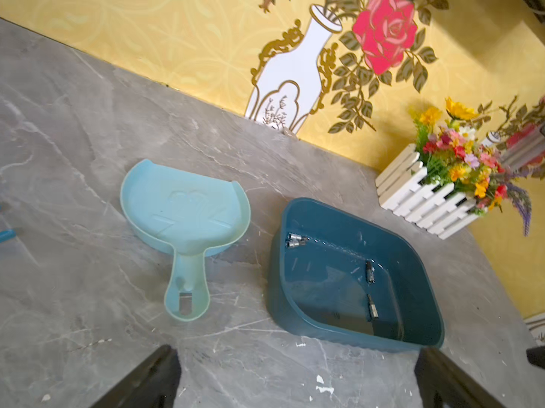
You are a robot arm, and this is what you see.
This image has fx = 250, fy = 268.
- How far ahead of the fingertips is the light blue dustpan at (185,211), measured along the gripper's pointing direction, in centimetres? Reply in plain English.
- I'd say 22.5 cm.
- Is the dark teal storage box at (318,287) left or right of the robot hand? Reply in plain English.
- Right, as far as I can tell.
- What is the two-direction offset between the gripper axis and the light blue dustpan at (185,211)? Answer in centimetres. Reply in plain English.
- You'd move 13.7 cm left and 4.8 cm down.
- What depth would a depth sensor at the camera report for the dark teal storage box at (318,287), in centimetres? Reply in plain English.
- Approximately 35.3 cm.
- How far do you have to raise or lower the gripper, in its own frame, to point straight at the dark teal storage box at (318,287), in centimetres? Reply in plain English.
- It's 15.3 cm down in the gripper's frame.
